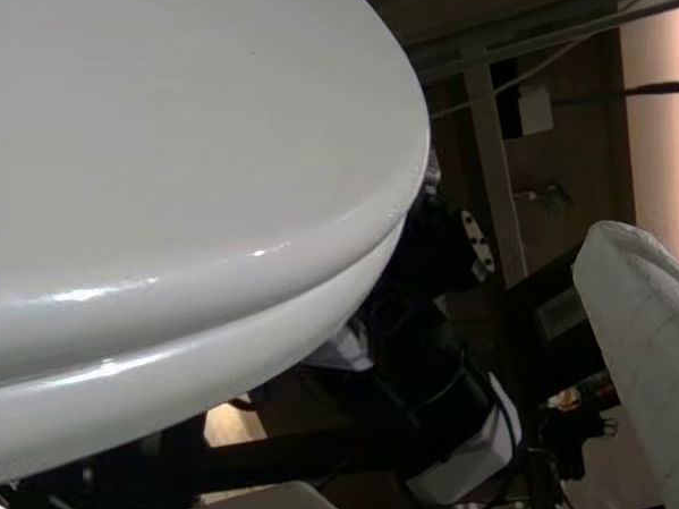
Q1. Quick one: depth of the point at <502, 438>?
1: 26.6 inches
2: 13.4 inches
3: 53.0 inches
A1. 1

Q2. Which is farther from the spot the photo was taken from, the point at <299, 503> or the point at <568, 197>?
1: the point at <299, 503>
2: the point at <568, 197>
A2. 2

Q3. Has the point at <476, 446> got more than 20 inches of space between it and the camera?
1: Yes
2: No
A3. 1

